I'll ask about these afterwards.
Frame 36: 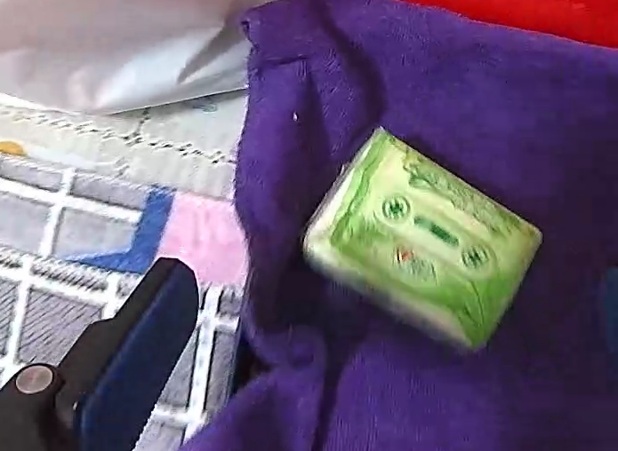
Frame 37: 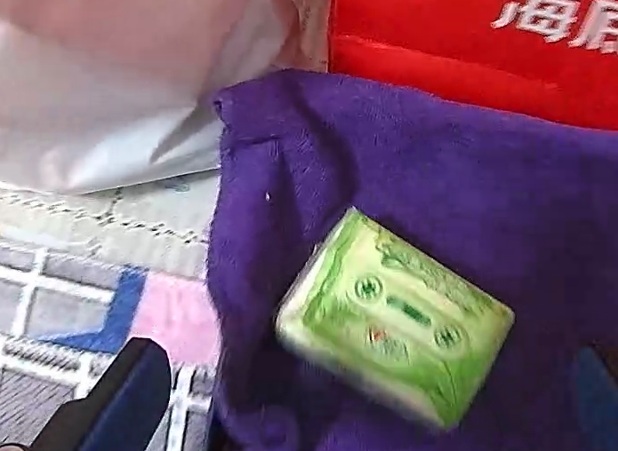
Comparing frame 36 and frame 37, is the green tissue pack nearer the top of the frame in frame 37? no
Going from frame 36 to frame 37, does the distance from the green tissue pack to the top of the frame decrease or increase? increase
